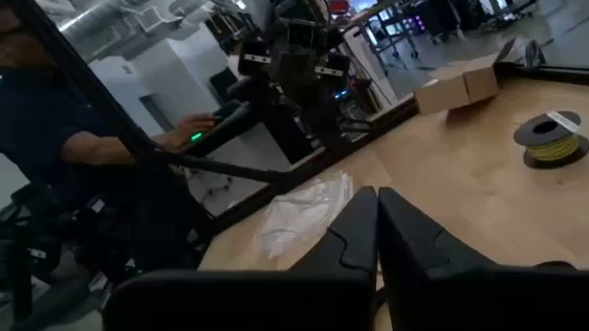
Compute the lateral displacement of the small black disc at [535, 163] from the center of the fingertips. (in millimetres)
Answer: It comes to 214 millimetres right.
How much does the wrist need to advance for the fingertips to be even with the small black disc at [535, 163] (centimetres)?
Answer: It's 25.8 centimetres.
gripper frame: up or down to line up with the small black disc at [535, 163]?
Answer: Move down.
